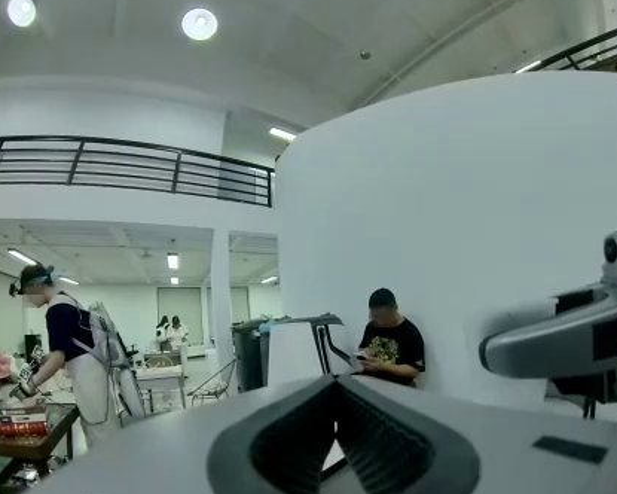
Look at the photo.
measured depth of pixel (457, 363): 3.8 ft
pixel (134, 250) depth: 12.7 ft
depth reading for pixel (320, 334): 5.7 ft
